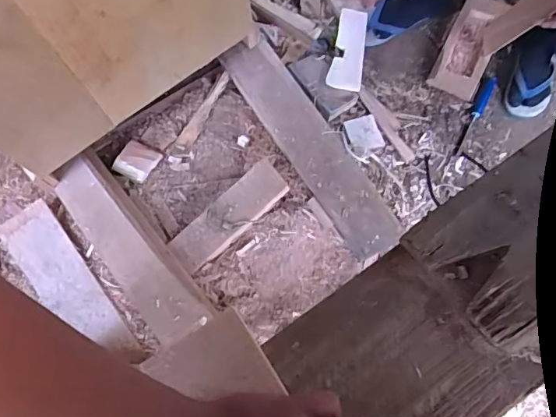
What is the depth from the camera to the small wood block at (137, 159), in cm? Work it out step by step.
Opposite edges: (147, 146), (124, 177)
Real size parallel to the image plane ≈ 9.4 cm
Apparent size = sqrt((147 - 124)^2 + (177 - 146)^2) = 39 px
Focal length ≈ 500 px
Distance from the camera = focal length * real size / apparent size = 500 * 9.4 / 39 = 120.5 cm
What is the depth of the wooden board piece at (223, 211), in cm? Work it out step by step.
Opposite edges: (179, 262), (278, 173)
Real size parallel to the image plane ≈ 30.1 cm
Apparent size = sqrt((278 - 179)^2 + (262 - 173)^2) = 133 px
Distance from the camera = focal length * real size / apparent size = 500 * 30.1 / 133 = 113.2 cm
